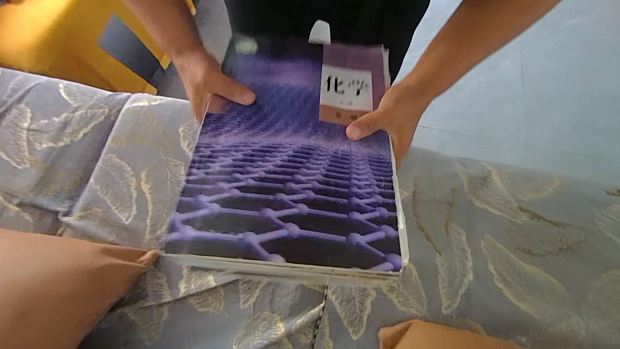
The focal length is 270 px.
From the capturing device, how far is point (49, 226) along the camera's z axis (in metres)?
0.60

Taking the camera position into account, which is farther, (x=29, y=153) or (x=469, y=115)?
(x=469, y=115)

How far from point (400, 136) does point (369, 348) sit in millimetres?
416

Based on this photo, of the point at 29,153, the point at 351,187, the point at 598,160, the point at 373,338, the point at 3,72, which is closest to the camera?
the point at 351,187

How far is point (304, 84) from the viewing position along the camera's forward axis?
0.33m

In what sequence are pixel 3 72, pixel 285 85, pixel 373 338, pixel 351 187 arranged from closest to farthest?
pixel 351 187
pixel 285 85
pixel 373 338
pixel 3 72

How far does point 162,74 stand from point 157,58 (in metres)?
0.07

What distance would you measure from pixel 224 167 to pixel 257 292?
1.185 ft

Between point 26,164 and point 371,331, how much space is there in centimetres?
84.2

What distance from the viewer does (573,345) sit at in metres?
0.51

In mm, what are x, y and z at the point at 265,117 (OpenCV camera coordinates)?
(-50, -65, 307)

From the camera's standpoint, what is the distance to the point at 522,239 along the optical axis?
0.56 meters

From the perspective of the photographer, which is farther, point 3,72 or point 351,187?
point 3,72

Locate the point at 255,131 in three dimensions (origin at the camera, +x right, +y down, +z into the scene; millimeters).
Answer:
(-60, -47, 296)

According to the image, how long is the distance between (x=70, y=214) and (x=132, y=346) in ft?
1.03

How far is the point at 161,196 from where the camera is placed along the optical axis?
1.968 ft

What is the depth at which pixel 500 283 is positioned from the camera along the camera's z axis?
1.778 ft

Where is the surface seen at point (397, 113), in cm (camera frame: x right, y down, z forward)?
(9.6, -6.7, 29.8)

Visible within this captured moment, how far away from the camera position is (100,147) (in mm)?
646

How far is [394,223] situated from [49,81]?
912mm

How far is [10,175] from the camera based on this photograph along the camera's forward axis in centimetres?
62.0

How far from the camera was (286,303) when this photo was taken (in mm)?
528
